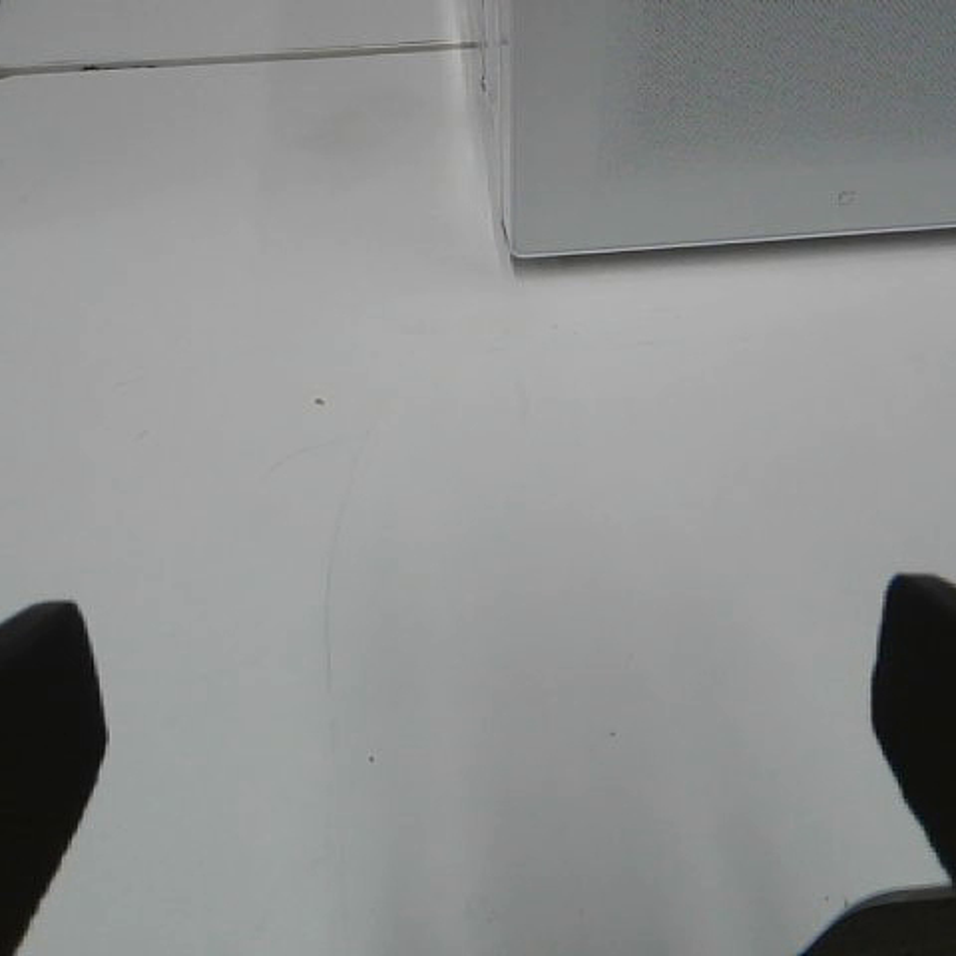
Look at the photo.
Along the tool axis, the microwave at 650,124 sits beyond the tool tip by 39cm.
From the hand's current position, the microwave at 650,124 is to the right.
